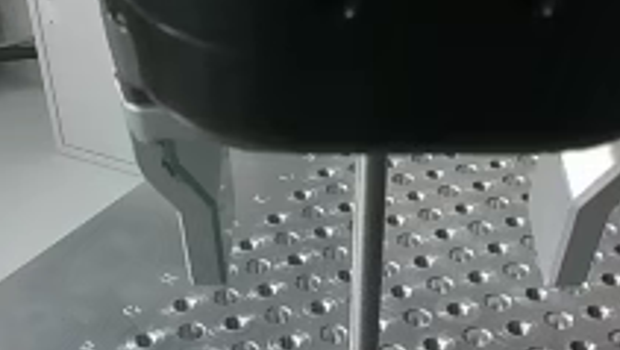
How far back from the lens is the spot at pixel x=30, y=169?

179.0 cm.

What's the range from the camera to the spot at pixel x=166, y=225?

33.5 cm.

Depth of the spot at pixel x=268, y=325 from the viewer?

28.4 cm.

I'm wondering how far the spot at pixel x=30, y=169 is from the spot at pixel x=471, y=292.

161.3 cm.

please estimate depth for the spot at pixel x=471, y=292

29.8 cm.

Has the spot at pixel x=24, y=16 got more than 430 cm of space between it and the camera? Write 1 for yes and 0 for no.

0

